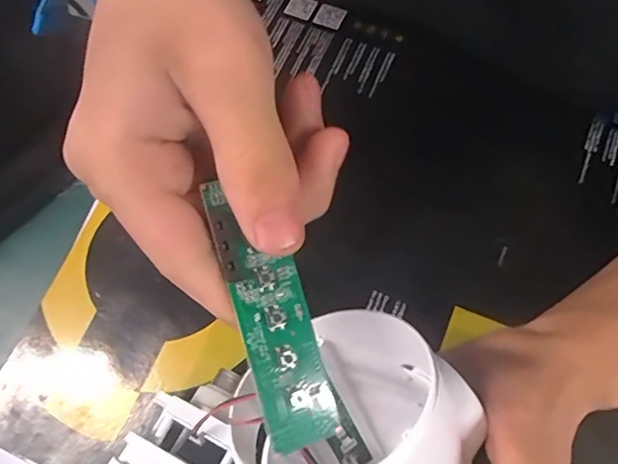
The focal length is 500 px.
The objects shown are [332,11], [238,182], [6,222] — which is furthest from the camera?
[332,11]

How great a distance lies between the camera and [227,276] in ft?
0.464

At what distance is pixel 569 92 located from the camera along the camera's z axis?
0.310 metres

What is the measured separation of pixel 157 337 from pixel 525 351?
19.3 cm

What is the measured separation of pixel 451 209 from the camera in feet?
1.070

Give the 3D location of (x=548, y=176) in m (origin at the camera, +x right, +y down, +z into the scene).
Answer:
(0.152, -0.035, 0.318)

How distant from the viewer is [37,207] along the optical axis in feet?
1.022

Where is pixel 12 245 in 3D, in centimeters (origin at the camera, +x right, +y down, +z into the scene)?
(-18.2, 0.9, 30.3)

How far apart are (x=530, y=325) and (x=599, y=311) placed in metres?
0.033

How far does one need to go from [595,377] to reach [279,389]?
167 mm

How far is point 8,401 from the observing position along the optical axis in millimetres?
268

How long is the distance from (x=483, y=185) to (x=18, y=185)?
28.7 cm

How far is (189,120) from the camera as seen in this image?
139 millimetres

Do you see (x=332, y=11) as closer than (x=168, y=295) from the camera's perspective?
No

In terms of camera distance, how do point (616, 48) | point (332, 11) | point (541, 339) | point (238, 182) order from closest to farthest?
point (238, 182) < point (541, 339) < point (616, 48) < point (332, 11)

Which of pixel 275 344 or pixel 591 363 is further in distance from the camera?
pixel 591 363

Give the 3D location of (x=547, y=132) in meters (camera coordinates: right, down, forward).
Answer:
(0.152, -0.064, 0.320)

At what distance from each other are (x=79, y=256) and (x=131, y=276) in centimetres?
3.5

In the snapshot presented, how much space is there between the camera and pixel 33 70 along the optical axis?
30.4 cm

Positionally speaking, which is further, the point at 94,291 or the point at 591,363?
the point at 94,291

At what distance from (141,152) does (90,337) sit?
186 millimetres

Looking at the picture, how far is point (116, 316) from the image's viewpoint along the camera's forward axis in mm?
284

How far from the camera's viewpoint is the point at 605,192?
312 mm
